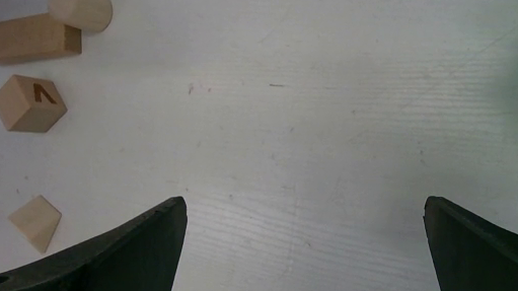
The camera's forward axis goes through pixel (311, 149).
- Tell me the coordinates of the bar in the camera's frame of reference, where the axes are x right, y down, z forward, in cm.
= [-21.2, -8.4, 30.1]
